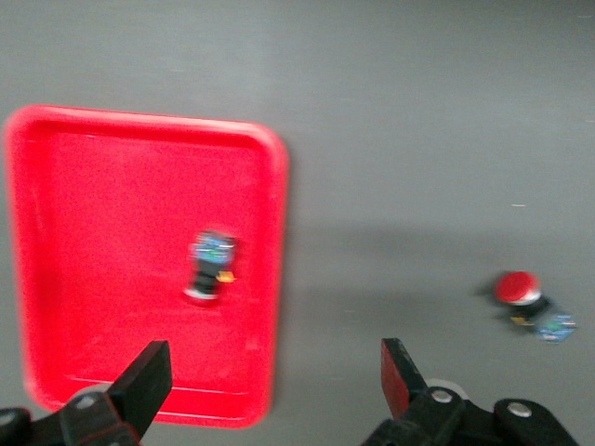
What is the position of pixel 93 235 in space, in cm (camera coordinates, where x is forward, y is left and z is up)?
(38.2, 22.1, -0.9)

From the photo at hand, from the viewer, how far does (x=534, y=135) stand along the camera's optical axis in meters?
0.354

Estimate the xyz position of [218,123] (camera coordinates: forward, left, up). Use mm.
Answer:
(336, 77, 97)

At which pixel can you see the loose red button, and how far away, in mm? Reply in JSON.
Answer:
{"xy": [523, 294], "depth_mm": 359}

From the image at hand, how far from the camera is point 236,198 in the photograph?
1.216ft

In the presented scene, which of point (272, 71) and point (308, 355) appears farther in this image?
point (308, 355)

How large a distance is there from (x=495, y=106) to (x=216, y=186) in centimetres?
28.7

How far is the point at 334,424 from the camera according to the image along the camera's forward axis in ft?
1.411

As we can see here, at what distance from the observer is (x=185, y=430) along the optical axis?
436 millimetres

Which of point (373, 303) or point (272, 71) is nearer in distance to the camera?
point (272, 71)

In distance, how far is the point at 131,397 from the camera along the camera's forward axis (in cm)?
11.7

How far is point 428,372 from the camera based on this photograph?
0.414 m

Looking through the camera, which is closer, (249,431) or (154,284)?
(154,284)

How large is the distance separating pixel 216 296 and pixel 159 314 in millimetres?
74

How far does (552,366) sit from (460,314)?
0.424ft

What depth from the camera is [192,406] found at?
0.411m

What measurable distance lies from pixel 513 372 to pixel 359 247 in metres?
0.237

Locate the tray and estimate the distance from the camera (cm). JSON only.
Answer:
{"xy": [94, 233], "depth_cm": 38.1}

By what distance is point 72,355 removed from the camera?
41.4cm
